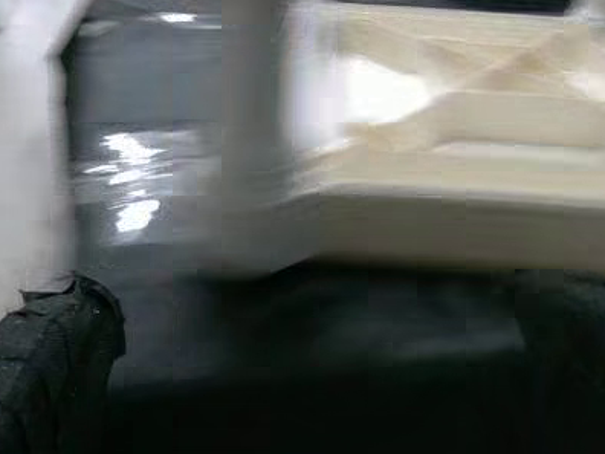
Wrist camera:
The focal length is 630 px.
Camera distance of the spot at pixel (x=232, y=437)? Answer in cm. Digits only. 21.0
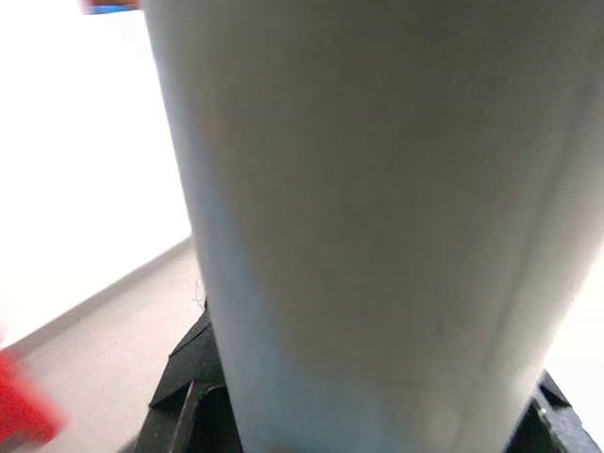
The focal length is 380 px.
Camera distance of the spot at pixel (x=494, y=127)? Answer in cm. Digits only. 3.7
